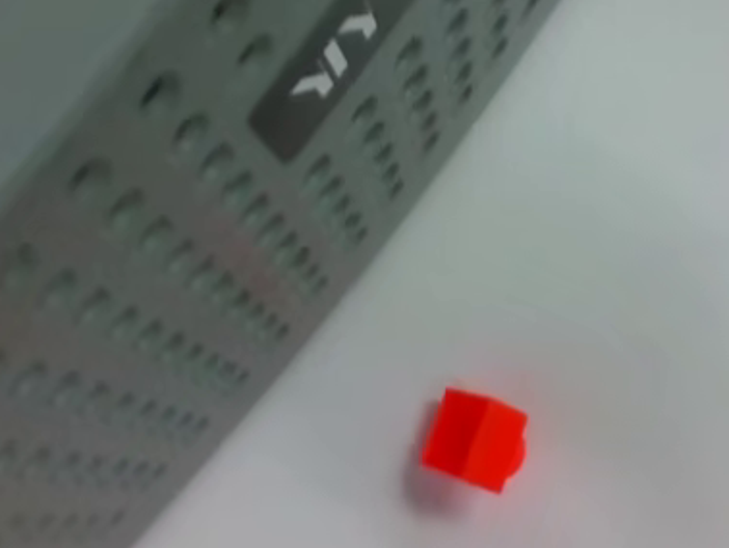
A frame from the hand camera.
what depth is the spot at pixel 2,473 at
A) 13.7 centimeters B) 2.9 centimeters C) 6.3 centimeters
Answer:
A
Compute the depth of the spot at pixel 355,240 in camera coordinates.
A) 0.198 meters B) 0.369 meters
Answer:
A
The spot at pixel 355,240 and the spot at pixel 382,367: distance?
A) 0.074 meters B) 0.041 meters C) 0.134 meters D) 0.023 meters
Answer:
B
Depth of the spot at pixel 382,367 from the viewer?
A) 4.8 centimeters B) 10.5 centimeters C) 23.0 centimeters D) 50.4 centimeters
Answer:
C
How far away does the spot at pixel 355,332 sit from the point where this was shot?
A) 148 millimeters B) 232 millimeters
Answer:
B
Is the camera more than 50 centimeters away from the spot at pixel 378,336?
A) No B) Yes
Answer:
A
